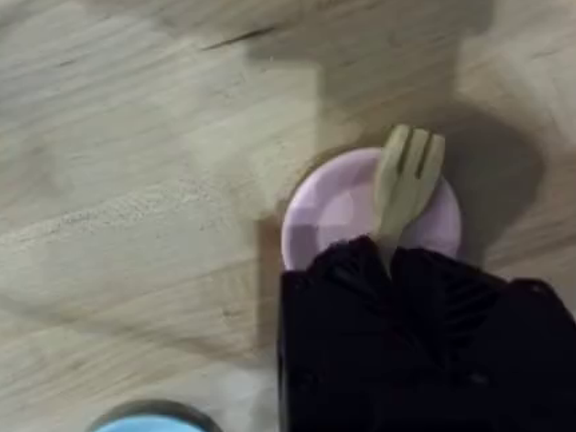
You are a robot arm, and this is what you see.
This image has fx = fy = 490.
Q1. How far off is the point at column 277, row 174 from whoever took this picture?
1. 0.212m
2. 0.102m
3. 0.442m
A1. 1

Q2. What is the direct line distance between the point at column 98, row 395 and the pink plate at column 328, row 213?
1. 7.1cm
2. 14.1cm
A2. 2

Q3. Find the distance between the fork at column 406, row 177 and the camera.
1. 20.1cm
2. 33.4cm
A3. 1

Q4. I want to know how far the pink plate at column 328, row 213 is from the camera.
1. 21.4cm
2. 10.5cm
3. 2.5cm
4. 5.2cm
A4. 1

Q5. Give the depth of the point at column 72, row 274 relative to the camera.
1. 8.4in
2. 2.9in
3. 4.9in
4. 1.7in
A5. 1

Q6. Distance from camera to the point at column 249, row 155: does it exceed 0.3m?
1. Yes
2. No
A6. 2

